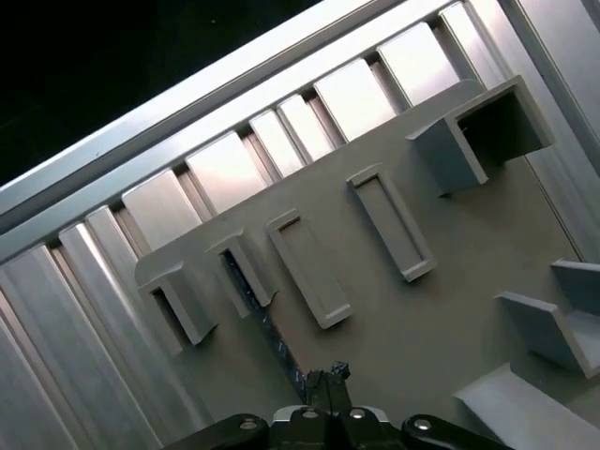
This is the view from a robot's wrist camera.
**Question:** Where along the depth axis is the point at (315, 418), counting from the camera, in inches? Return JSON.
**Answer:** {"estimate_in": 4.4}

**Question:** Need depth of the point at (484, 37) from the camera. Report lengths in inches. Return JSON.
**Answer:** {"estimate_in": 7.8}

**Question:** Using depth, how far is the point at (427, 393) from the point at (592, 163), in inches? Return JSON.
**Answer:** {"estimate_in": 6.0}

